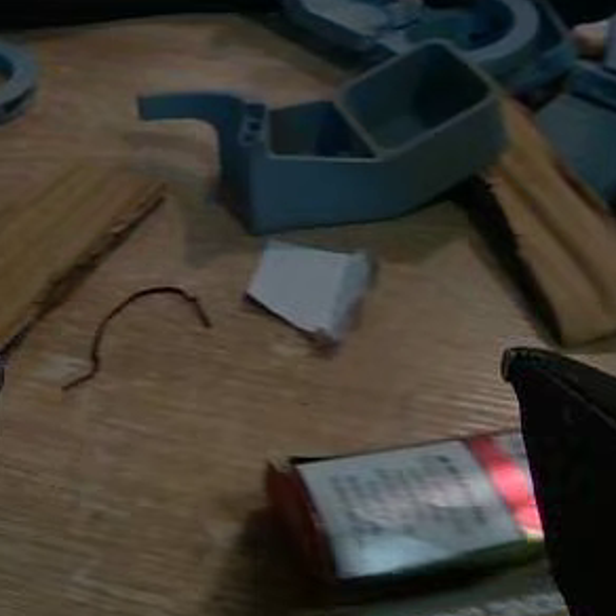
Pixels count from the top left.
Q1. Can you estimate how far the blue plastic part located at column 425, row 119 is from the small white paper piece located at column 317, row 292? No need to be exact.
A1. 10 centimeters

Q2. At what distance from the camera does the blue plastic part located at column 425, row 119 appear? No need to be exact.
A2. 33 centimeters

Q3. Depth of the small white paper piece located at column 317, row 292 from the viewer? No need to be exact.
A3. 28 centimeters

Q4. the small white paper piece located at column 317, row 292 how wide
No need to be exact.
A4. 4 centimeters

